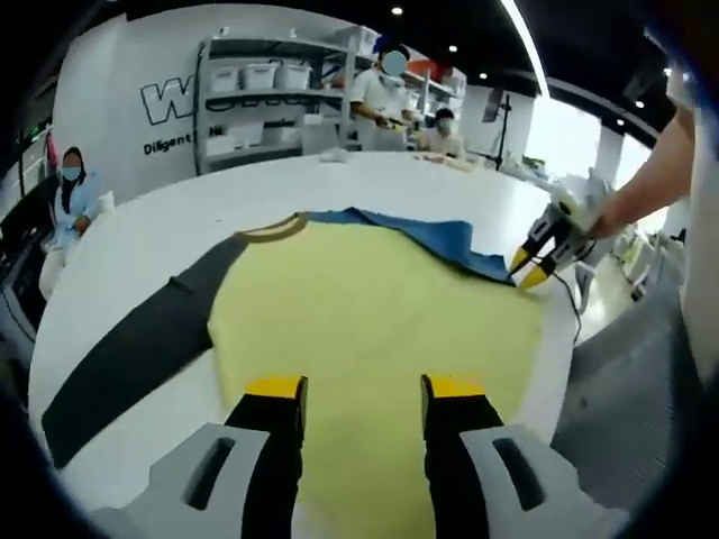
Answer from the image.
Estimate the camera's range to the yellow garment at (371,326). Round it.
around 23 centimetres
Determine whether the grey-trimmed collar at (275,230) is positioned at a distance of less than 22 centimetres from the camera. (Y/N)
N
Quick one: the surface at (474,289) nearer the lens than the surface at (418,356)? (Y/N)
N
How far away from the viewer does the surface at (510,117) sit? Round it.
around 391 centimetres
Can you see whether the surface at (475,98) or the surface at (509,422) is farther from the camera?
the surface at (475,98)
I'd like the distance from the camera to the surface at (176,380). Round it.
around 15 centimetres
